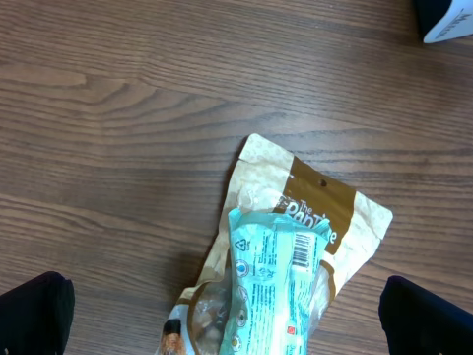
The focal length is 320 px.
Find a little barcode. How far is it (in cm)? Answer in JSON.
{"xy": [304, 240], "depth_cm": 24.4}
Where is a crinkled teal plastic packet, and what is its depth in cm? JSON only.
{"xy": [277, 247], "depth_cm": 24.3}
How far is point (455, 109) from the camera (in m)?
0.30
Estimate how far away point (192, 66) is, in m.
0.30
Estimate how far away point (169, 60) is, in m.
0.30
